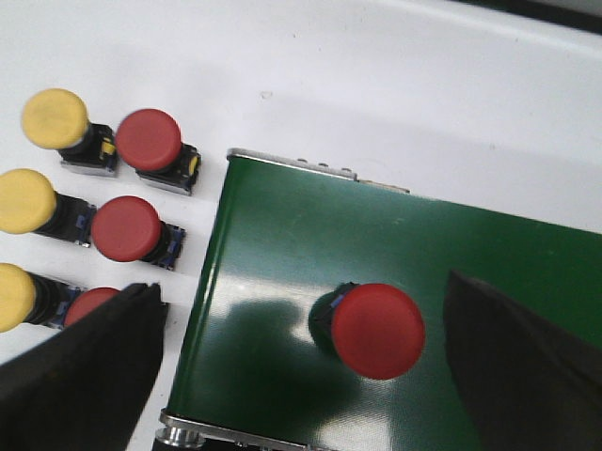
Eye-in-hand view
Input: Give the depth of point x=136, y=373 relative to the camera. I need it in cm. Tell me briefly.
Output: Roughly 9.6 cm from the viewpoint.
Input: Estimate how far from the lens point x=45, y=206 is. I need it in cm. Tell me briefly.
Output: Point x=45, y=206 sits about 26.0 cm away.
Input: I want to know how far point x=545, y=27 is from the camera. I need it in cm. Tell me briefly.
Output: It's 38.4 cm away.
